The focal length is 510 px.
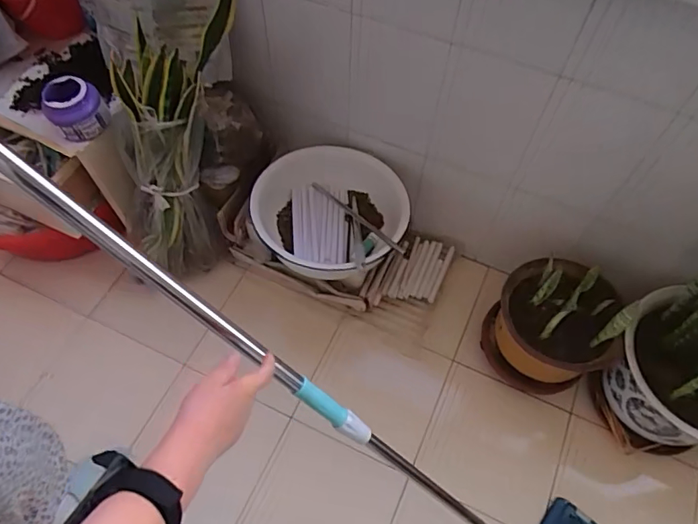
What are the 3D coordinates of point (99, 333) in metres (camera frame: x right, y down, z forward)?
(-0.639, 0.183, 1.304)

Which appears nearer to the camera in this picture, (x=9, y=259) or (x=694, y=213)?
(x=694, y=213)

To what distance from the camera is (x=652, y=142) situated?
2.930 ft

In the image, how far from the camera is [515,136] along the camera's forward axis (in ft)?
3.308

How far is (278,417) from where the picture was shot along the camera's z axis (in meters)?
1.168

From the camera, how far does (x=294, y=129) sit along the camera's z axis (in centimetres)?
127.9

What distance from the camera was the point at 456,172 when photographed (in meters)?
1.149

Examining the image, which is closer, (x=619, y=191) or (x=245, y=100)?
(x=619, y=191)

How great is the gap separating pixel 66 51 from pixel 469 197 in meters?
0.997

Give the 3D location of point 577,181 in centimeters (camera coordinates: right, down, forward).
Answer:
(46.4, -16.4, 103.2)

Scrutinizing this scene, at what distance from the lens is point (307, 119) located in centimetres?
124.1

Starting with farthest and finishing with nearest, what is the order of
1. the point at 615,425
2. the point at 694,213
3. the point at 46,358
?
the point at 46,358
the point at 615,425
the point at 694,213

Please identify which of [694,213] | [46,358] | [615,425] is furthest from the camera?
[46,358]

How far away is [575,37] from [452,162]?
1.252ft

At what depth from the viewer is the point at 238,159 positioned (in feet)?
3.836

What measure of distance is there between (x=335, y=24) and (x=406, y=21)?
16.6cm

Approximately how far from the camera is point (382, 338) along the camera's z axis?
1.287 metres

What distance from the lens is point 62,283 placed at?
137.7 centimetres

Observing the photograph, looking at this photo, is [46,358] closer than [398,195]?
No

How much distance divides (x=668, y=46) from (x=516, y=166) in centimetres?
35.9

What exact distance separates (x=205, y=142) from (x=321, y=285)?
1.418ft

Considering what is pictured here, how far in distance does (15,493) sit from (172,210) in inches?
23.87

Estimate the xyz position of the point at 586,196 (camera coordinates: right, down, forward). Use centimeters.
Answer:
(49.4, -13.6, 105.7)
